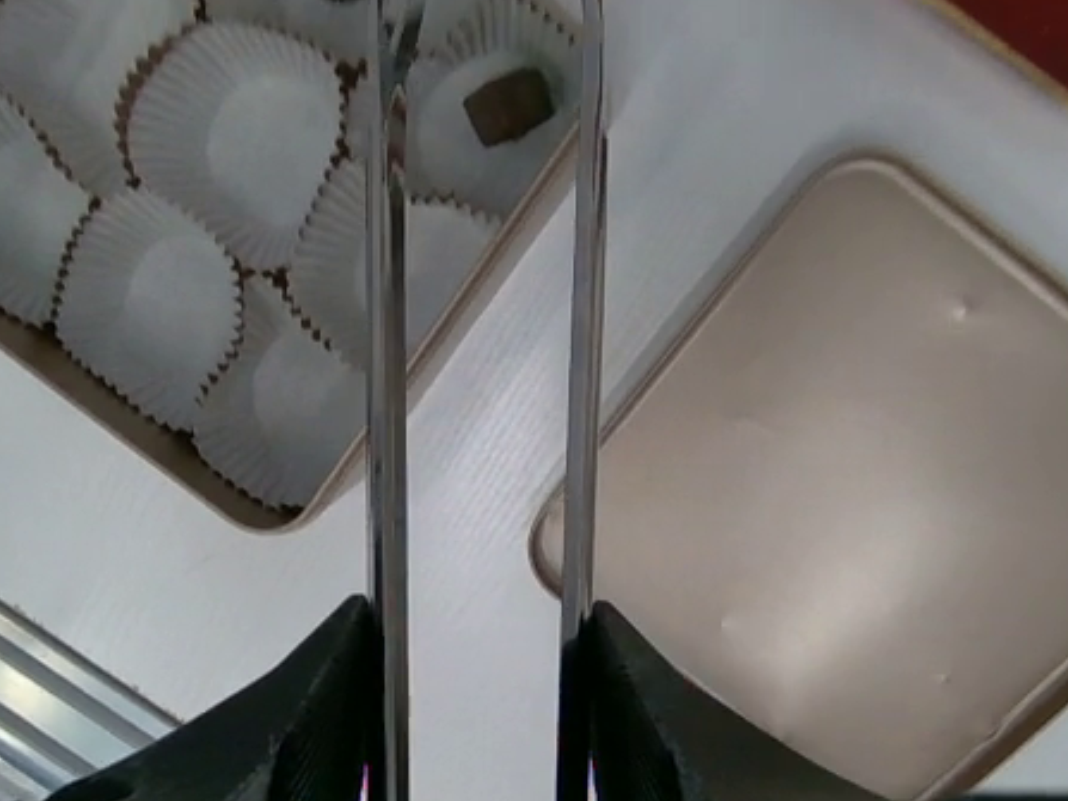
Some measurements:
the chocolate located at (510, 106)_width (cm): 2.7
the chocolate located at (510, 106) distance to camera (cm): 29.3
